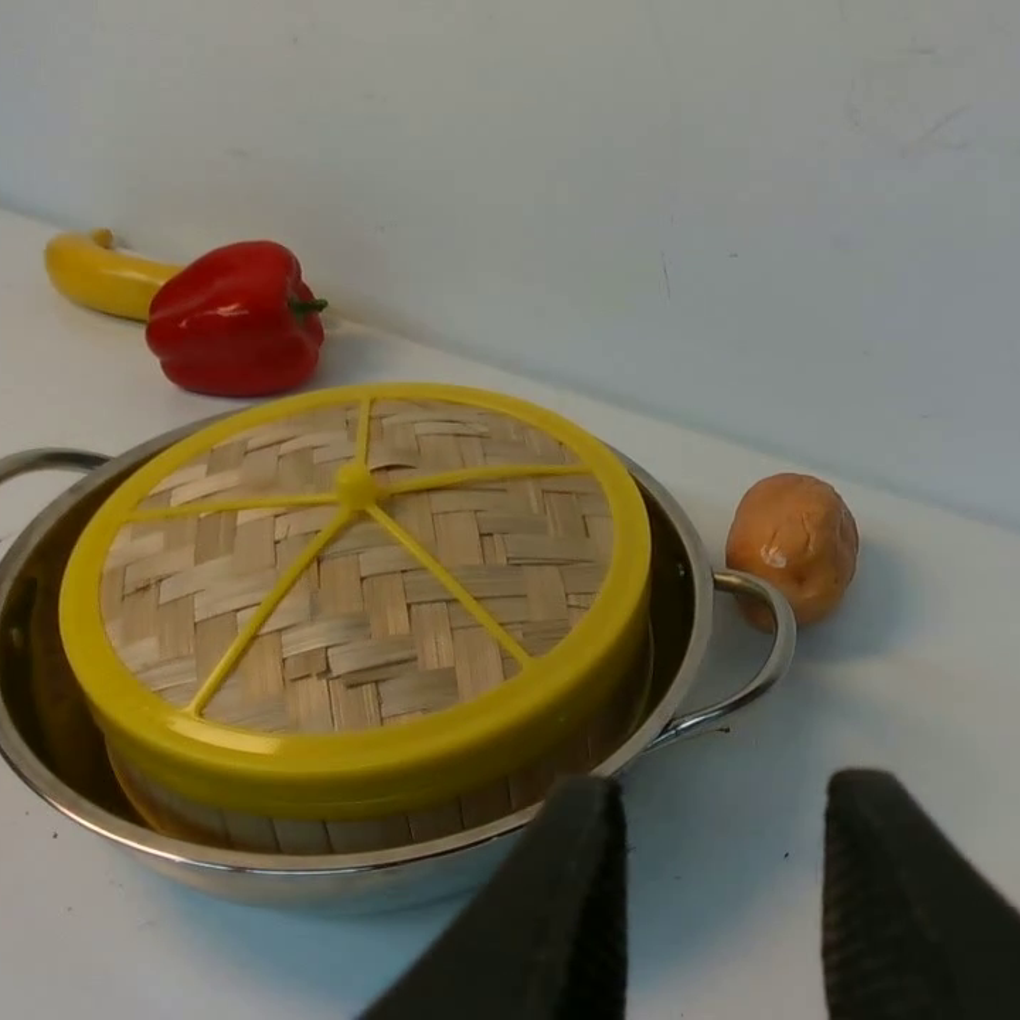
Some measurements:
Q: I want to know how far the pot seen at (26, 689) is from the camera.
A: ~46.5cm
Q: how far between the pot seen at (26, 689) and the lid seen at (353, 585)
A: ~12.3cm
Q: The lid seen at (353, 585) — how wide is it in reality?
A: ~21.4cm
